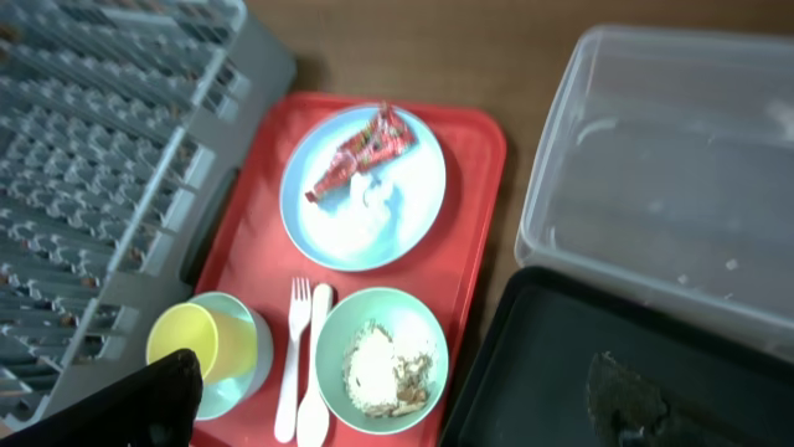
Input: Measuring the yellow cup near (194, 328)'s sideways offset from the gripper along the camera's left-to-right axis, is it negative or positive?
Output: negative
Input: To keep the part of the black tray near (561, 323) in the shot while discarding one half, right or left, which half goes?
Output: left
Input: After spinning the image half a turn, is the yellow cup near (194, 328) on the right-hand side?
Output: yes
